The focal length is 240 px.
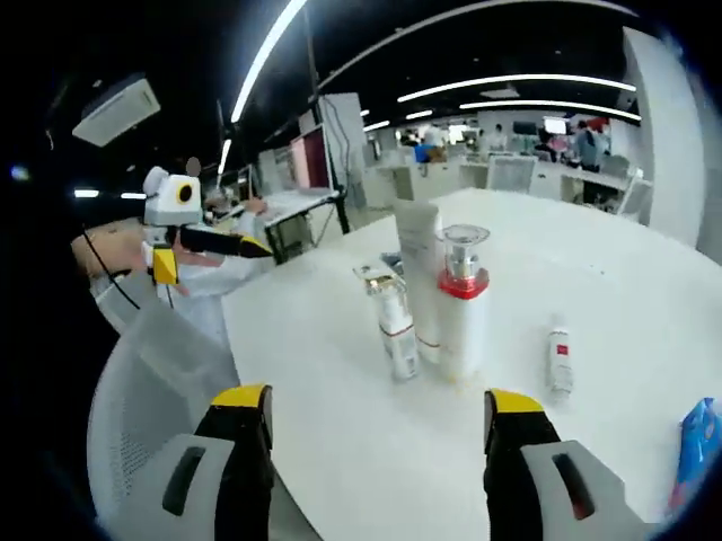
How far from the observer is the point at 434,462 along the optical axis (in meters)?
0.167

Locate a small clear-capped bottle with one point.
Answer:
(392, 328)

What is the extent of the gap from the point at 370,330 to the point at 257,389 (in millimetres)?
261

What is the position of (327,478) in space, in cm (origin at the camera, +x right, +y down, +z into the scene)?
(-4.6, 19.1, 16.7)

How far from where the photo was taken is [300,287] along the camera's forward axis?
0.511 meters

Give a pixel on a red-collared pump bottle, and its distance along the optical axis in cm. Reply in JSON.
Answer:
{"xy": [461, 303], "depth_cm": 18.4}

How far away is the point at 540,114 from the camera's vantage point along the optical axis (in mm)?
3098

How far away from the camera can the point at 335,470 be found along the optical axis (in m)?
0.175

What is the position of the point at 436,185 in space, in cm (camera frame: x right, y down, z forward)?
(75.0, -118.4, 273.4)

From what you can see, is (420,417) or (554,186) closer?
(420,417)

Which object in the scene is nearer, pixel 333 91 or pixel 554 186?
pixel 554 186

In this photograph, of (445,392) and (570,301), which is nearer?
(445,392)

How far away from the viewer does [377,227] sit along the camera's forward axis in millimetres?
770

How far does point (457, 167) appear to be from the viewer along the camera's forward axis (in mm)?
2346

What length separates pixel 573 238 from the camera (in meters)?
0.465

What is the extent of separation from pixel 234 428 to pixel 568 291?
1.519ft

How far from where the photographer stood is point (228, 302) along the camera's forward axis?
527mm

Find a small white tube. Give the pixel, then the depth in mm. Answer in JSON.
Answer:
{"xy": [558, 358], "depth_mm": 193}

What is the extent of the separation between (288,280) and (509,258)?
512mm

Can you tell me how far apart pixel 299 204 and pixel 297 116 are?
31.0 centimetres

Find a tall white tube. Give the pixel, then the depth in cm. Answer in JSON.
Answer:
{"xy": [421, 271], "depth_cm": 21.8}
